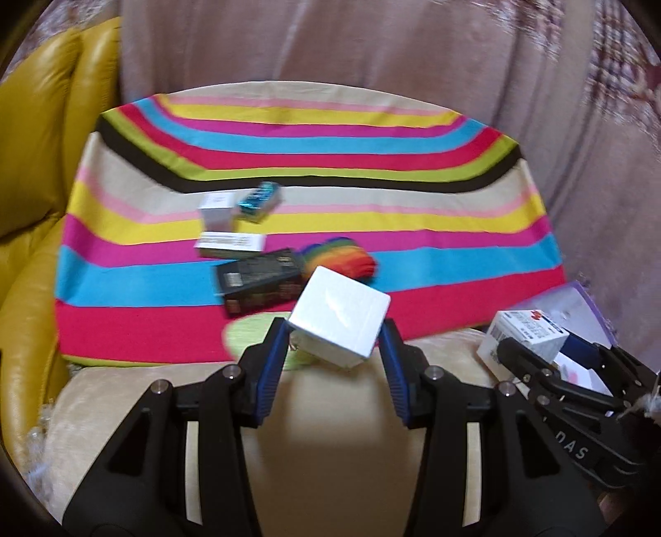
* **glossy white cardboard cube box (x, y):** [340, 317]
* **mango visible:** no
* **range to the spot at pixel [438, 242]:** 35.4 cm
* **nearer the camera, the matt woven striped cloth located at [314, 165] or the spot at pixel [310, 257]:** the spot at pixel [310, 257]
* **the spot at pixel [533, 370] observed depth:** 9.6 cm
